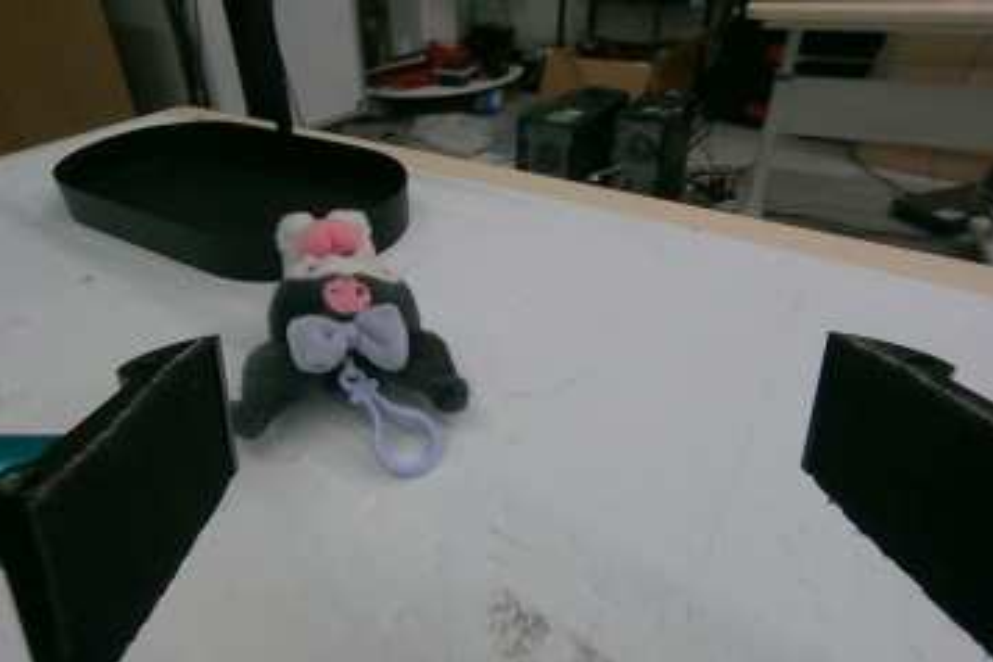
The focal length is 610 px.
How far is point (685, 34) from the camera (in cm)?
270.5
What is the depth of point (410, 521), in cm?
21.3
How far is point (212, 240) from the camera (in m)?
0.347
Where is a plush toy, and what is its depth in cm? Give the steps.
Pixel: (349, 340)
Edge pixels: (267, 315), (455, 364)
Size in the image = √((455 − 267)² + (364 − 315)²) = 194 px
Actual size ≈ 8.0 cm
Depth = focal length × actual size / size in the image = 610 × 8.0 / 194 = 25.2 cm
